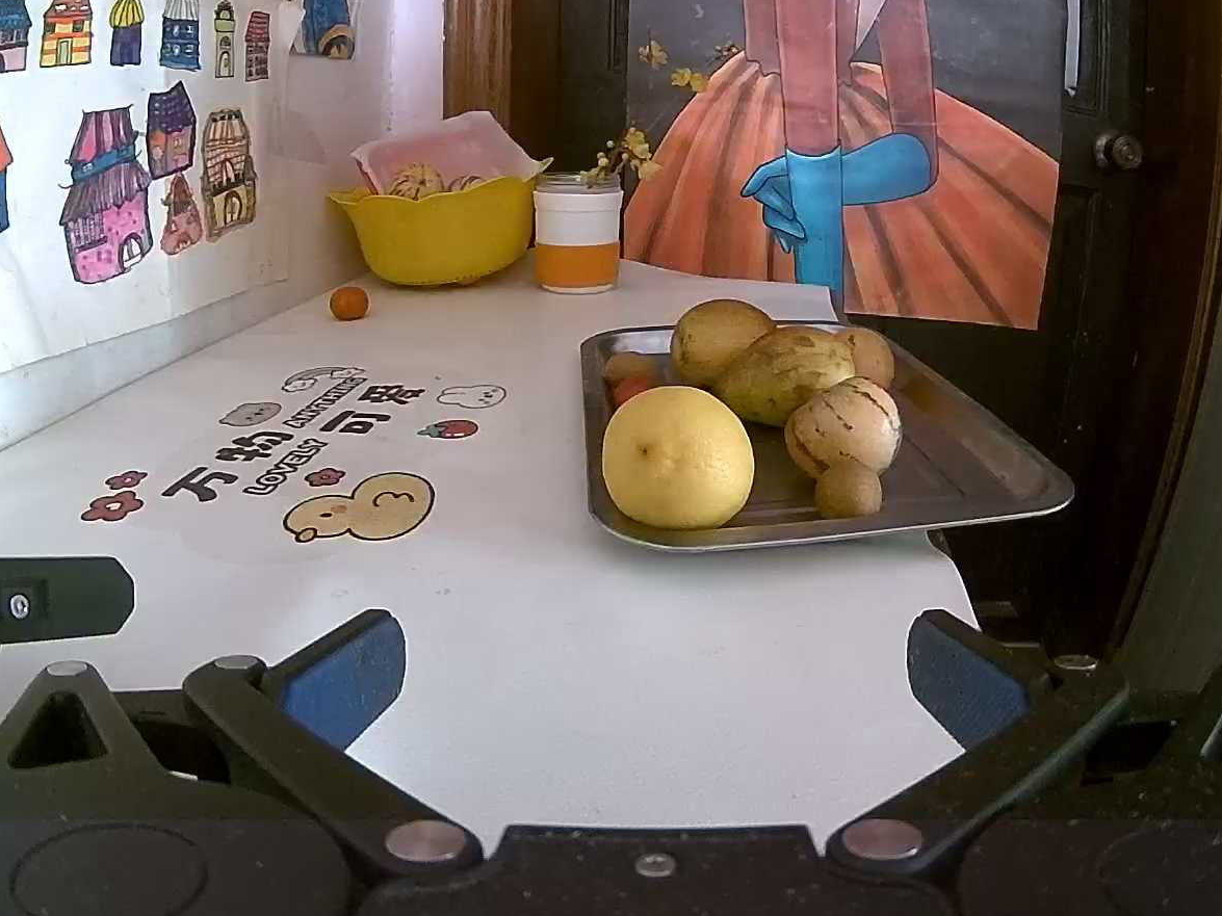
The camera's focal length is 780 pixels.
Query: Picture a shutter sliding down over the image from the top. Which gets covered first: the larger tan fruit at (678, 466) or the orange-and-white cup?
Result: the orange-and-white cup
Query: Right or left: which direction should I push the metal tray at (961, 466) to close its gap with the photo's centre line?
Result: left
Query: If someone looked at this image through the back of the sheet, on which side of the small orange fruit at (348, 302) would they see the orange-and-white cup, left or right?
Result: left
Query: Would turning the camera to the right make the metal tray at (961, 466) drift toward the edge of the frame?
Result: no
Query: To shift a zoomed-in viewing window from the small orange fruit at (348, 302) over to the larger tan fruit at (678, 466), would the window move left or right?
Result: right
